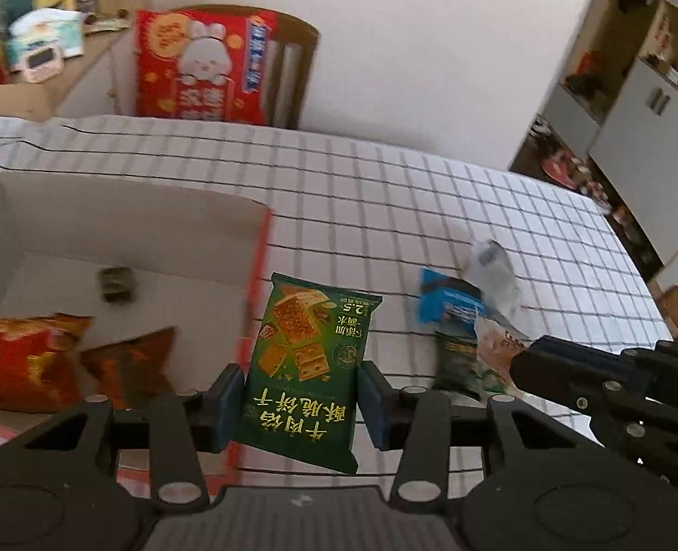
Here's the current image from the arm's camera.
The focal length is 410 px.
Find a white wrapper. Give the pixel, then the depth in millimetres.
490,261, 451 millimetres

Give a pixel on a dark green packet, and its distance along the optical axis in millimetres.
455,364, 351 millimetres

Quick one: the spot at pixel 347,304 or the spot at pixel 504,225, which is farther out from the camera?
spot at pixel 504,225

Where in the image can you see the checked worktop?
359,184

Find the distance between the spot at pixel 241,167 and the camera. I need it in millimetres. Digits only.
495

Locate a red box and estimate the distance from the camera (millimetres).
258,261, 279 millimetres

